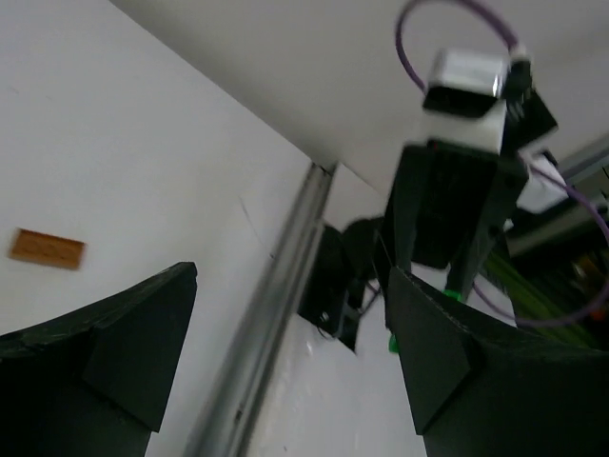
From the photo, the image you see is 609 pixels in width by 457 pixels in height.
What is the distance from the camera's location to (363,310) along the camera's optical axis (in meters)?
0.641

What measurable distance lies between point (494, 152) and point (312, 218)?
1.494 ft

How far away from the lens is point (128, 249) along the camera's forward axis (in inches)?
17.90

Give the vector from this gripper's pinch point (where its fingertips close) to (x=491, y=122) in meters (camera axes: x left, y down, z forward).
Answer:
(-0.132, -0.091, 0.101)

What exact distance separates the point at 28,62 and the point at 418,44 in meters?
0.585

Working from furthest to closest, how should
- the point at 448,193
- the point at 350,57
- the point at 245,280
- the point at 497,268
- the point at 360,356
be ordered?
the point at 497,268, the point at 350,57, the point at 360,356, the point at 245,280, the point at 448,193

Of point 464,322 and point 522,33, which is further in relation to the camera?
point 522,33

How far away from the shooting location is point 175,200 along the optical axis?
53.0 cm

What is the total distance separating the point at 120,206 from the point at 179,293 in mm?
399

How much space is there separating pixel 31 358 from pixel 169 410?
38.6 centimetres

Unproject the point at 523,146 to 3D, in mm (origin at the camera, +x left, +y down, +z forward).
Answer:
(-181, -71, 305)

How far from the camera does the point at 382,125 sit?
0.743 metres

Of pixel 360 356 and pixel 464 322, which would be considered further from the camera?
pixel 360 356

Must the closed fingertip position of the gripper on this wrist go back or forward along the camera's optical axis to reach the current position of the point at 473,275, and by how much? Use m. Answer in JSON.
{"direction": "forward", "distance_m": 0.093}

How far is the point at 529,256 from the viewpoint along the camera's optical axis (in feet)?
10.820

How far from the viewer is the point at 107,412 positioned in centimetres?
8.5

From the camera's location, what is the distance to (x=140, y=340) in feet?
0.331

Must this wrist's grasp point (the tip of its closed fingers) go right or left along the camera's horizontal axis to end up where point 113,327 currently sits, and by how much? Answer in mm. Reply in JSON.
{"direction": "left", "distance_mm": 39}

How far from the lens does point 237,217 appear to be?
1.915 ft

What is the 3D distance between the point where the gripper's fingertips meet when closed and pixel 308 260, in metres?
0.477

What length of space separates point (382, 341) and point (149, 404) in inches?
22.59

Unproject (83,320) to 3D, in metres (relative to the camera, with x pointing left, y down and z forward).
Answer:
(0.052, 0.021, 0.087)

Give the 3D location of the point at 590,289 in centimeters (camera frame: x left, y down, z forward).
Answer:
(-314.2, 63.6, 406.0)

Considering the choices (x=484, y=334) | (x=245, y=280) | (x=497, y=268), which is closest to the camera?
(x=484, y=334)

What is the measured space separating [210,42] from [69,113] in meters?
0.324

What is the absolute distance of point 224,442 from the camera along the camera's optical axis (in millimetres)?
415
